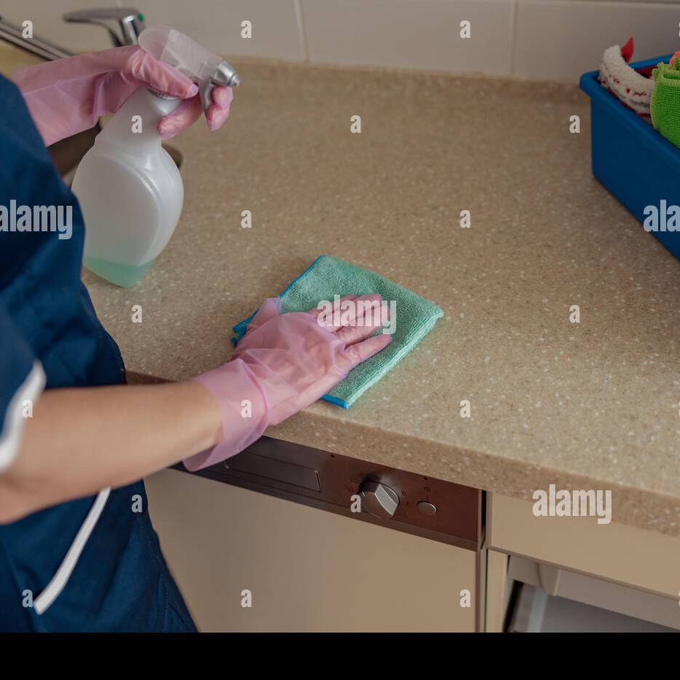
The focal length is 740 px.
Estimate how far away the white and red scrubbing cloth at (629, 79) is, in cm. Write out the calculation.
Endpoints: (612, 46), (647, 119)
Physical span ≈ 9.1 cm
Apparent span = √((647 − 612)² + (119 − 46)²) = 81 px
Distance from the camera = focal length × physical span / apparent span = 740 × 9.1 / 81 = 83.1 cm
